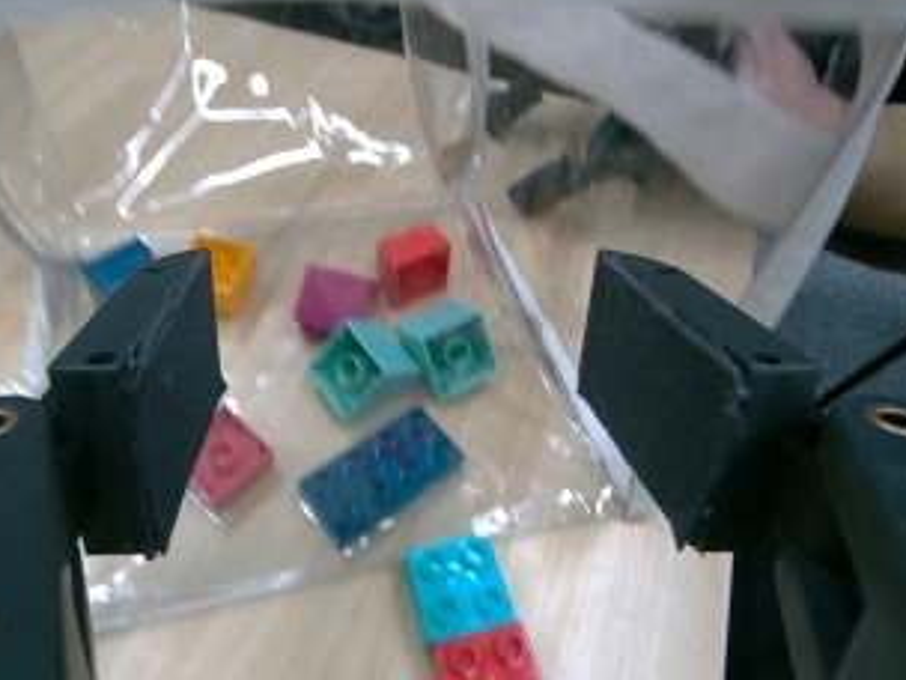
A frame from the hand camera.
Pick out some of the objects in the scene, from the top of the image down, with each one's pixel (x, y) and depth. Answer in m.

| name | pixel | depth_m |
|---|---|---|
| red toy brick | [412, 263] | 0.310 |
| orange toy brick | [233, 263] | 0.323 |
| blue toy brick | [111, 269] | 0.300 |
| magenta toy brick | [329, 296] | 0.304 |
| blue toy brick | [451, 344] | 0.288 |
| blue toy brick | [362, 368] | 0.281 |
| magenta toy brick | [233, 454] | 0.267 |
| blue toy brick | [359, 490] | 0.259 |
| blue toy brick | [457, 586] | 0.228 |

